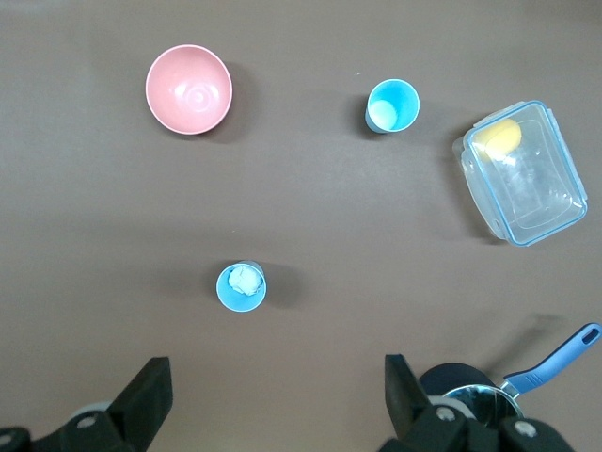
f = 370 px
* **the pink bowl width across:** 13.0 cm.
* **the cup located at 393,101 width across:** 8.4 cm.
* **measured distance the cup located at 393,101 to the pink bowl located at 189,82:** 33.3 cm.
